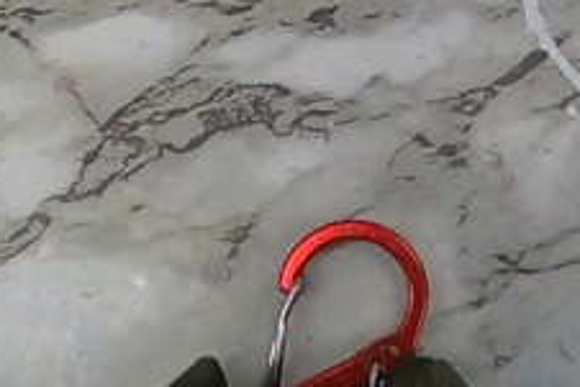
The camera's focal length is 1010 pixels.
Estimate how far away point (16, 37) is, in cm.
15.4
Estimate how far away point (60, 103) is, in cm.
15.4
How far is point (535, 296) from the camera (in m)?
0.15
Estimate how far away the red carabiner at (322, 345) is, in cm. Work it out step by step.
Real size ≈ 1.8 cm
Edges: (276, 331), (391, 367)
Size in the image = √((391 - 276)² + (367 - 331)²) = 121 px
Distance = focal length × real size / size in the image = 1010 × 1.8 / 121 = 15.0 cm
